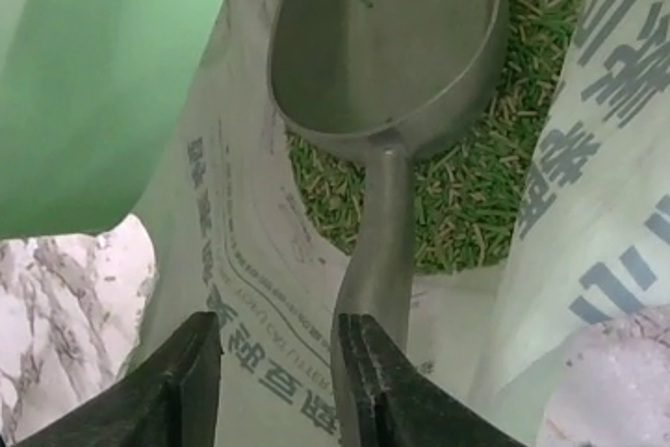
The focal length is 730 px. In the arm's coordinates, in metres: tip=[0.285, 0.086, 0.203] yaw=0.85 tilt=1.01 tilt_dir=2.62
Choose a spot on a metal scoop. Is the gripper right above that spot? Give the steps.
Metal scoop: at (385, 71)
Where the gripper would land: (413, 315)
Gap right in the picture ≈ 0.002 m
Gap up in the picture ≈ 0.089 m
Picture right, in the arm's axes = (cos(yaw), sin(yaw)) = (cos(0.85), sin(0.85)) = (0.660, 0.751)
Picture up, in the arm's axes = (-sin(yaw), cos(yaw)) = (-0.751, 0.660)
Move = gap right × picture right + gap up × picture up = 0.002 × (0.660, 0.751) + 0.089 × (-0.751, 0.660) = (-0.066, 0.060) m
Target = tip + move = (0.285, 0.086) + (-0.066, 0.060) = (0.219, 0.146) m
Length of the move = √((-0.066)² + 0.060²) = 0.089 m
Lined up (within 0.02 m)? 0.089 ≥ 0.02, so no
